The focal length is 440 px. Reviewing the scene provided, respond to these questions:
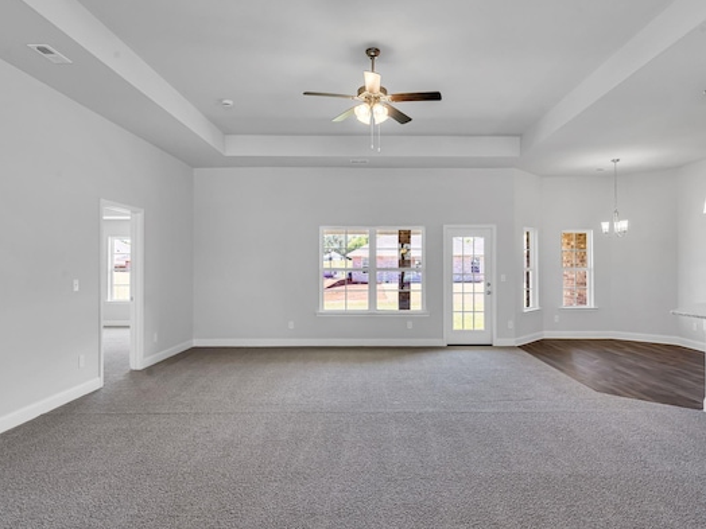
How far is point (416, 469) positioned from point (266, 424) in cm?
135

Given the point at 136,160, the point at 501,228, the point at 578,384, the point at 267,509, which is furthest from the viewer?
the point at 501,228

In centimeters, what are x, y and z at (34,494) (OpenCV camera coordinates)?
(-175, 127, 247)

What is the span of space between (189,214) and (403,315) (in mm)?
3670

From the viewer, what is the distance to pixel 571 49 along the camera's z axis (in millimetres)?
3667

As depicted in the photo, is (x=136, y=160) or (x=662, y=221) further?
(x=662, y=221)

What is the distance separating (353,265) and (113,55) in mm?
4241

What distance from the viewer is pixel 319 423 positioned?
11.5 feet

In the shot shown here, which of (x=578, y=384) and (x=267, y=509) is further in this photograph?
(x=578, y=384)

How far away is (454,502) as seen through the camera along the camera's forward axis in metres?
2.29

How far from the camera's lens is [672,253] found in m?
6.95

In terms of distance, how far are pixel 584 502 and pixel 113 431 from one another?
326 cm

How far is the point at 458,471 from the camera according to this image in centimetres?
263

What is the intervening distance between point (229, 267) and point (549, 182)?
18.3 feet

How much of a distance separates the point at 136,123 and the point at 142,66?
3.30 feet

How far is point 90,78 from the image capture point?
376cm

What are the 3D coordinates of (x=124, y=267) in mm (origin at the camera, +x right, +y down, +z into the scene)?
(-5138, 66, 10082)

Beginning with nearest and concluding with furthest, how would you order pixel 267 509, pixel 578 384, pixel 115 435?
pixel 267 509 < pixel 115 435 < pixel 578 384

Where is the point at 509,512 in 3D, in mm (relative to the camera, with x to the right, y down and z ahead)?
(806, 1272, 2187)

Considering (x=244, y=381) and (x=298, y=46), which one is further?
(x=244, y=381)

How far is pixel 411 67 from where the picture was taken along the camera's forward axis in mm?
4062

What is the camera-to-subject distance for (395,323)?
6.88 meters

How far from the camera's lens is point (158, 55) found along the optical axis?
3925 millimetres
